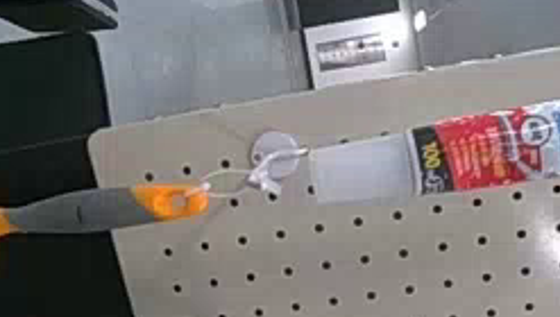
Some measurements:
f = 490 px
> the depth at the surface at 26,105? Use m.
0.459 m, roughly.
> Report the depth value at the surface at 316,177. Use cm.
25.7 cm, roughly.
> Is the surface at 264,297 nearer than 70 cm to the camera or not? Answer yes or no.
yes
